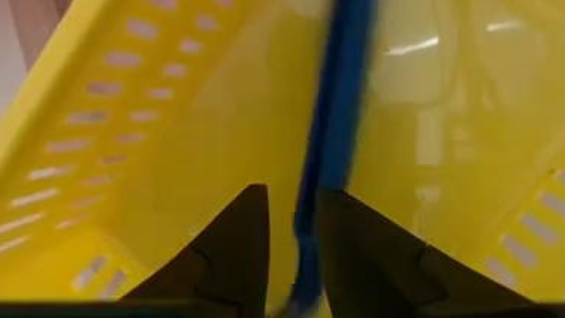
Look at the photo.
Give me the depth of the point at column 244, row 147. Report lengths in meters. 0.129 meters
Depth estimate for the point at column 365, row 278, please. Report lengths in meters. 0.076 meters
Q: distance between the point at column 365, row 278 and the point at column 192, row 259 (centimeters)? 2.7 centimeters
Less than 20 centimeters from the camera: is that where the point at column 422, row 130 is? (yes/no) Yes
